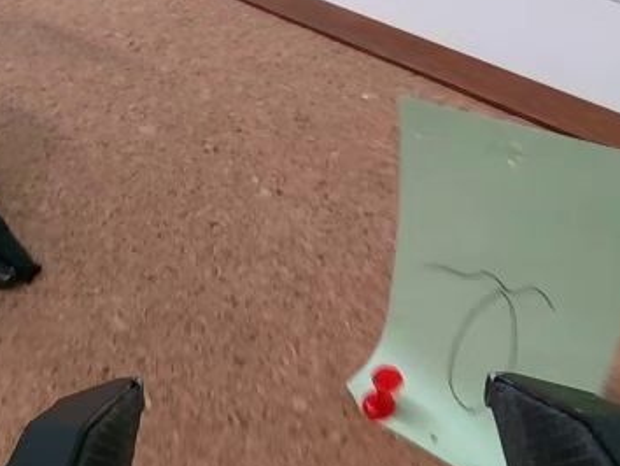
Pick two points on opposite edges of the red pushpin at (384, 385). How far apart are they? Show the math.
Actual span ≈ 1.3 cm
Edge pixels: (375, 419), (390, 366)
Apparent span = √((390 - 375)² + (419 - 366)²) = 55 px
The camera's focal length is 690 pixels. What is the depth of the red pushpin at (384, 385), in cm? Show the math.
Distance from the camera = focal length × actual span / apparent span = 690 × 1.3 / 55 = 16.3 cm
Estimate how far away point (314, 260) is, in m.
0.19
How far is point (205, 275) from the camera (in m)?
0.19
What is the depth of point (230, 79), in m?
0.25
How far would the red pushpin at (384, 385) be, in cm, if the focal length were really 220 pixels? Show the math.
Distance from the camera = focal length × actual span / apparent span = 220 × 1.3 / 55 = 5.2 cm
